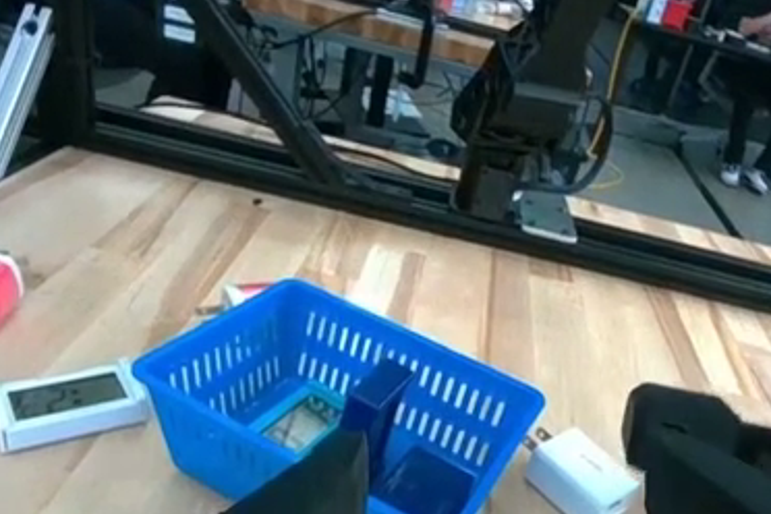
distance from fingertips to the white plug charger located at (577, 477) (centimetres)?
around 23.5 centimetres
